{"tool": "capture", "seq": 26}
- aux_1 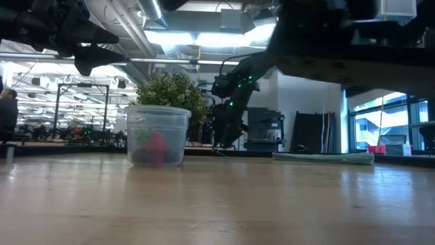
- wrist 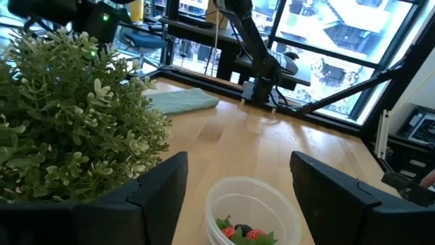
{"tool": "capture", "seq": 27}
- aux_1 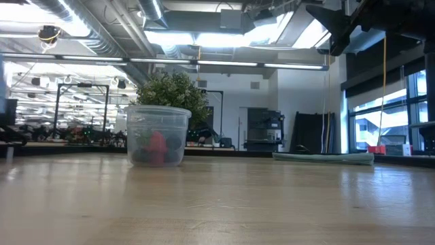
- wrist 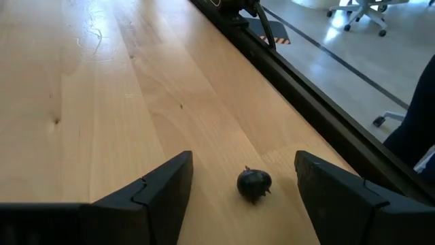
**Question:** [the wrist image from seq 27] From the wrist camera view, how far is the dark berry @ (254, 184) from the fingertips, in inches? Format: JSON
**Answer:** {"answer_in": 0.6}

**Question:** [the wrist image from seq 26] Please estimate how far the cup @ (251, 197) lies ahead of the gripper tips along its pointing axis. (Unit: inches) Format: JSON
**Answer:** {"answer_in": 5.6}

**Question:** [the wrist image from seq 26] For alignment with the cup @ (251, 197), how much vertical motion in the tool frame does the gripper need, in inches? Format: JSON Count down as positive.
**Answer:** {"down_in": 5.2}

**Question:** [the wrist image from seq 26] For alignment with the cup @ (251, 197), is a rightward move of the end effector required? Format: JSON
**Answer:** {"answer": true}

